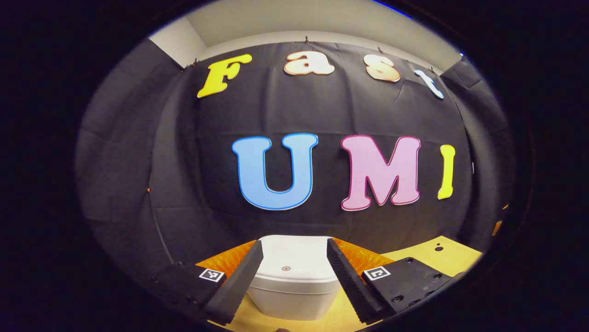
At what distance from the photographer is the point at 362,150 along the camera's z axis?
1.610 feet

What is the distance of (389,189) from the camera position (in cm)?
48.6

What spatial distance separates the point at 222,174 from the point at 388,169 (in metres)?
0.67

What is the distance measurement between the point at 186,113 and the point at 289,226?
80.9cm

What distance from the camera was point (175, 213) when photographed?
1.705 feet

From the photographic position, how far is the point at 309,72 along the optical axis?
49.0cm

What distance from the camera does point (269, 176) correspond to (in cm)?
54.4

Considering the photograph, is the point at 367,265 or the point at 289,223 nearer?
the point at 367,265

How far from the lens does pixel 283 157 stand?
532 millimetres

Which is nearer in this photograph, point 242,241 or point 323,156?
point 323,156

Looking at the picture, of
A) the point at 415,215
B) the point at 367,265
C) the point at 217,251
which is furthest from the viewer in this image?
the point at 217,251

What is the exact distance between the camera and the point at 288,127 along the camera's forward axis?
52.3cm

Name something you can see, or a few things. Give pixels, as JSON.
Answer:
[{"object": "white garbage bin", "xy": [295, 281]}]

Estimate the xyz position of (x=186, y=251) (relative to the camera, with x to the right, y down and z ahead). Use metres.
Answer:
(-0.597, 0.504, 0.523)

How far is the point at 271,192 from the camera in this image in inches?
21.31

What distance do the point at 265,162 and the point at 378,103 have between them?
0.53 metres

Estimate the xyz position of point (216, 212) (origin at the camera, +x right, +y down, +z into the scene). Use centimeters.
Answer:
(-37.1, 22.1, 59.8)

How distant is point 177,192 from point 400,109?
1.09 meters
